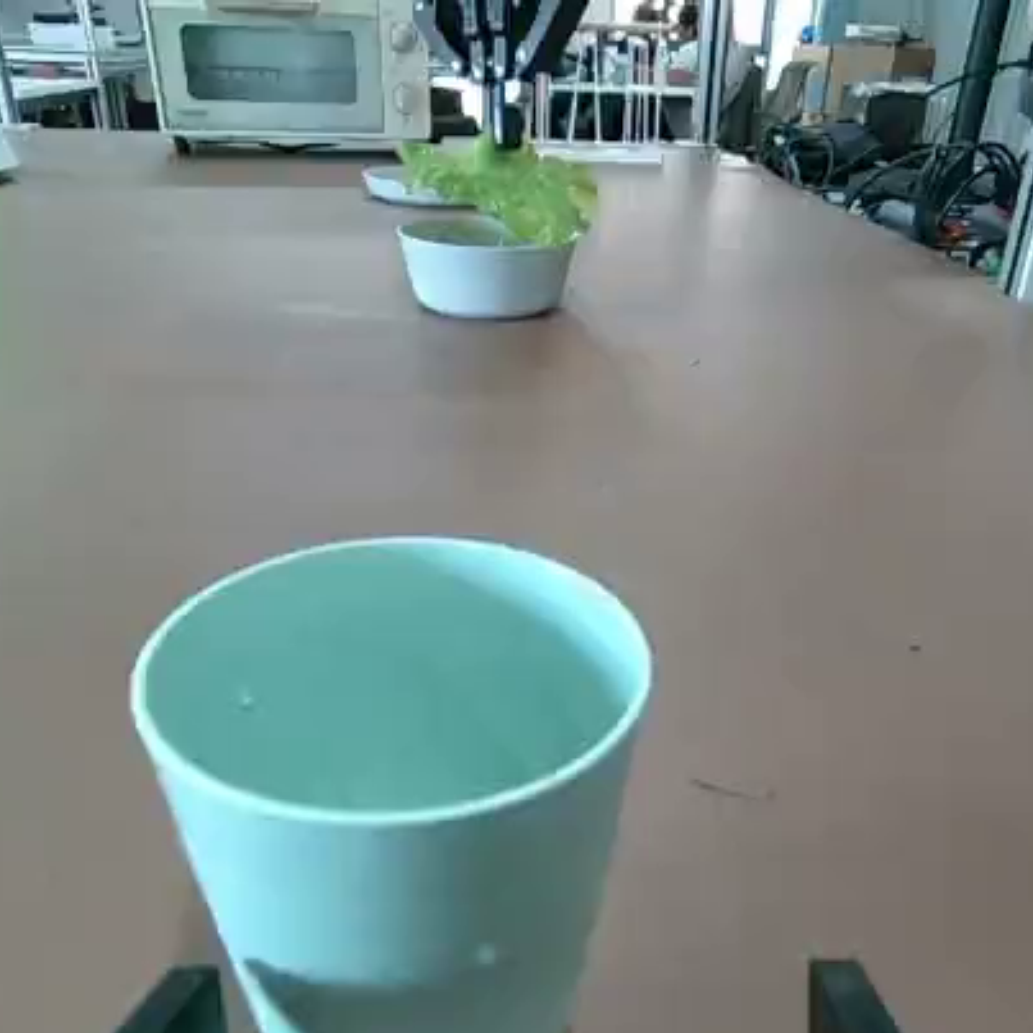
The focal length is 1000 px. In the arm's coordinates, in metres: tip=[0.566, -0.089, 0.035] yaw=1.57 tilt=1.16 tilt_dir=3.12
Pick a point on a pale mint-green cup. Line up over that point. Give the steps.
Pale mint-green cup: at (393, 831)
Going straight down, the gripper lands at: (525, 993)
Gap right in the picture ≈ -0.016 m
Gap up in the picture ≈ -0.017 m (measured parallel to the ground, though from here the point appears above the landing spot)
Picture right, in the arm's axes = (cos(yaw), sin(yaw)) = (cos(1.57), sin(1.57)) = (0.001, 1.000)
Picture up, in the arm's axes = (-sin(yaw), cos(yaw)) = (-1.000, 0.001)
Move = gap right · picture right + gap up · picture up = -0.016 · (0.001, 1.000) + (-0.017) · (-1.000, 0.001) = (0.017, -0.016) m
Target = tip + move = (0.566, -0.089) + (0.017, -0.016) = (0.583, -0.105) m
Distance to move = √(0.017² + (-0.016)²) = 0.023 m
Already lined up (within 0.02 m)? 0.023 ≥ 0.02, so no
